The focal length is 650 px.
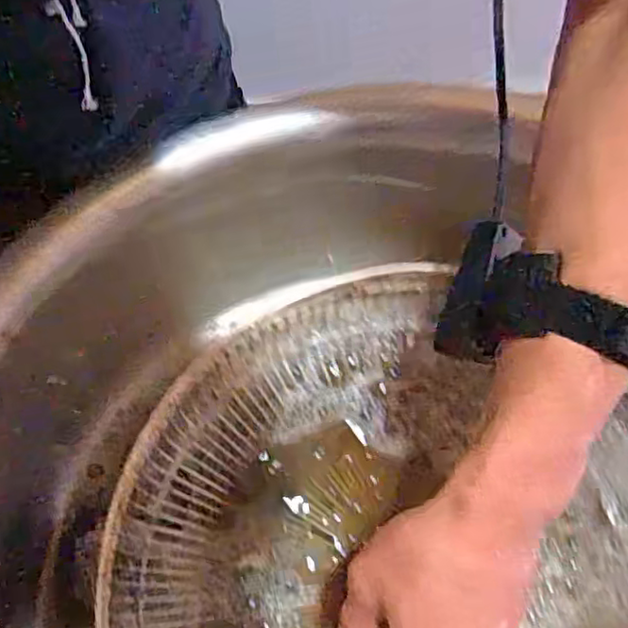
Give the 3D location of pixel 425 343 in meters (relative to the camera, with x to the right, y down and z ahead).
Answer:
(0.084, 0.027, 0.534)

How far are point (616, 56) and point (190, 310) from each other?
334 millimetres

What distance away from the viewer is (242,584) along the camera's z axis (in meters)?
0.450

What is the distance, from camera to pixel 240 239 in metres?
0.525

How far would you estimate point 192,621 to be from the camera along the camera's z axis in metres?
0.430

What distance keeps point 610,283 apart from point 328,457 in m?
0.269

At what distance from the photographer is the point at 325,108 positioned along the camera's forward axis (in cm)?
48.9

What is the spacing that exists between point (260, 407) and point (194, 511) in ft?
0.307

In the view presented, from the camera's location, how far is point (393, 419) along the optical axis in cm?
51.2

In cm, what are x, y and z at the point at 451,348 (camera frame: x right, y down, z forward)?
(7.1, 2.2, 36.6)

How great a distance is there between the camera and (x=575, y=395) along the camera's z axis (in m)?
0.287

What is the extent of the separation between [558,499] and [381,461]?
21.3 centimetres

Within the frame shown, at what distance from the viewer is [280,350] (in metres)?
0.511

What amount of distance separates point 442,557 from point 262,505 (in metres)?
0.209

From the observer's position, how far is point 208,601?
43.9cm

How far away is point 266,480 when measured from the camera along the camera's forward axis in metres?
0.482

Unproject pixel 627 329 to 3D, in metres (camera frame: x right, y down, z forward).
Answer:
(0.124, 0.009, 0.282)
